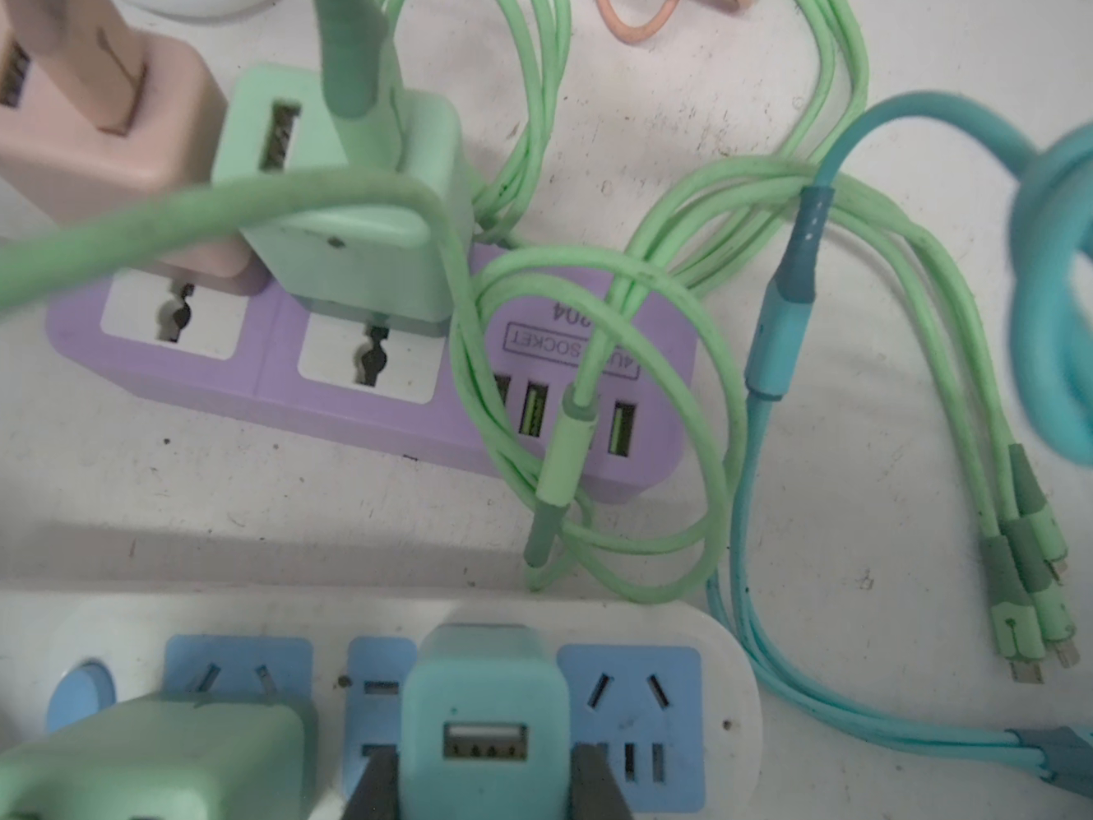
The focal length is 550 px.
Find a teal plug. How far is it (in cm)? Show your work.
Location: (480, 692)
Endpoints: (398, 780), (569, 780)
Size in the image = 569 - 398 = 171 px
True size ≈ 2.5 cm
Distance = focal length · true size / size in the image = 550 · 2.5 / 171 = 8.0 cm
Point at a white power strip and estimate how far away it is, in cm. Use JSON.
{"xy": [723, 692], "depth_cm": 12.0}
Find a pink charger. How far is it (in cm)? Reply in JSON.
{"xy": [81, 137], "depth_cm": 9.0}
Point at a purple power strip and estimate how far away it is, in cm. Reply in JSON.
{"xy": [368, 405], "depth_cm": 13.1}
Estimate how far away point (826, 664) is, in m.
0.153
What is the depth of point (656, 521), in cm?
15.8
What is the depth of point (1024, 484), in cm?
15.4
